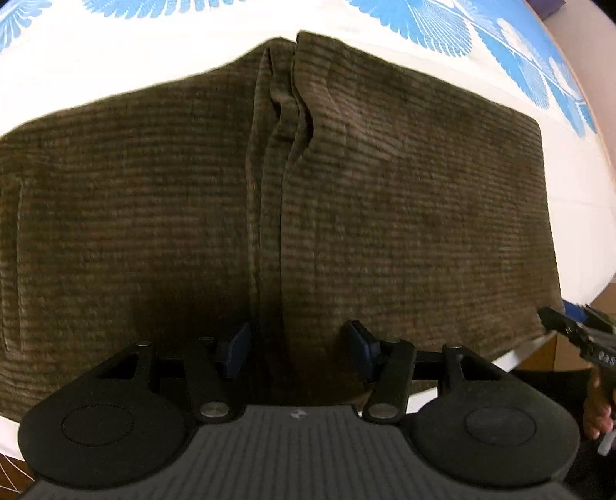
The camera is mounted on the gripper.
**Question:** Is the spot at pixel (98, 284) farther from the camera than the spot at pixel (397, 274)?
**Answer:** nope

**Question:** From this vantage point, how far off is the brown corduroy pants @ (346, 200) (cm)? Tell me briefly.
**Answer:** The estimated depth of the brown corduroy pants @ (346, 200) from the camera is 16.4 centimeters.

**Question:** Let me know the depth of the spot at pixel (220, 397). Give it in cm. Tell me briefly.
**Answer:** The camera sees the spot at pixel (220, 397) at a depth of 6.6 centimeters.

